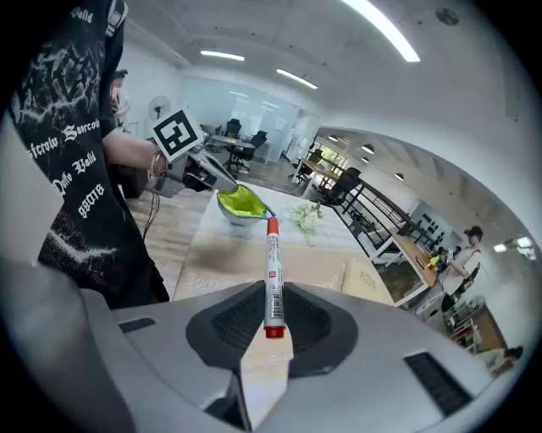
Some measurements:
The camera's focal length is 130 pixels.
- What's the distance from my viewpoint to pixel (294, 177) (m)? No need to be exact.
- 3.8 m
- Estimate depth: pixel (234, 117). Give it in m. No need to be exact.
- 3.8 m
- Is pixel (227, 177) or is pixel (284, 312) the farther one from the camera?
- pixel (227, 177)
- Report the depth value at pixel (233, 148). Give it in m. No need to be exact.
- 2.5 m
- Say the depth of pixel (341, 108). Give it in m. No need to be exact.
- 3.4 m
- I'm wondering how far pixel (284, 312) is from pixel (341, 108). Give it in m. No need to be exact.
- 5.7 m
